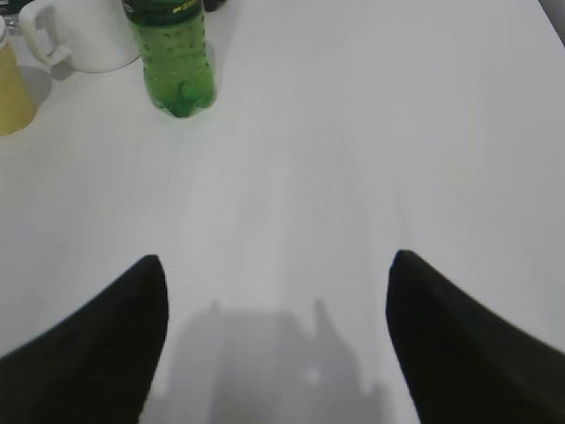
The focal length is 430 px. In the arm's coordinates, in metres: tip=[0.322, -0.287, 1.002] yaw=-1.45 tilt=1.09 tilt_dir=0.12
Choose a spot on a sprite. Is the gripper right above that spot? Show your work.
Sprite: at (173, 53)
Going straight down, the gripper lands at: (280, 404)
Gap right in the image ≈ -0.068 m
Gap up in the image ≈ 0.208 m
Image right, in the arm's axes = (cos(yaw), sin(yaw)) = (cos(-1.45), sin(-1.45)) = (0.121, -0.993)
Image up, in the arm's axes = (-sin(yaw), cos(yaw)) = (0.993, 0.121)
Move = gap right · image right + gap up · image up = -0.068 · (0.121, -0.993) + 0.208 · (0.993, 0.121) = (0.198, 0.093) m
New position = tip + move = (0.322, -0.287) + (0.198, 0.093) = (0.520, -0.194) m
Length of the move = √(0.198² + 0.093²) = 0.219 m
Lined up (within 0.02 m)? 0.219 ≥ 0.02, so no
